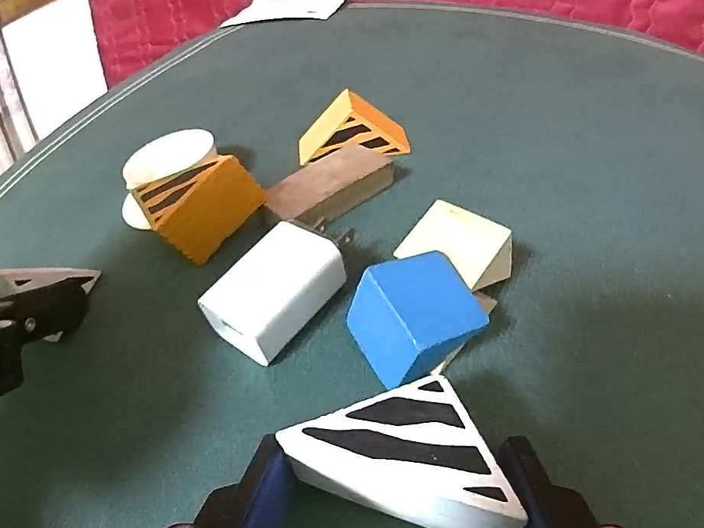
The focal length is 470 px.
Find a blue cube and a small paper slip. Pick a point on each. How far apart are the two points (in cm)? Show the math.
Blue cube: at (411, 312), depth ≈ 12.9 cm
Small paper slip: at (299, 8), depth ≈ 47.6 cm
Gap in the image plane ≈ 39.6 cm
Depth gap = 47.6 - 12.9 = 34.7 cm
Straight-line distance = √(gap in the image plane² + depth gap²) = √(39.6² + 34.7²) = 52.7 cm
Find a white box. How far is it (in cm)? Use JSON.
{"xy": [261, 302], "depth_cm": 14.3}
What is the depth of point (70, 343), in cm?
16.0
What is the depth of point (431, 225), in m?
0.157
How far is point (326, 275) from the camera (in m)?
0.153
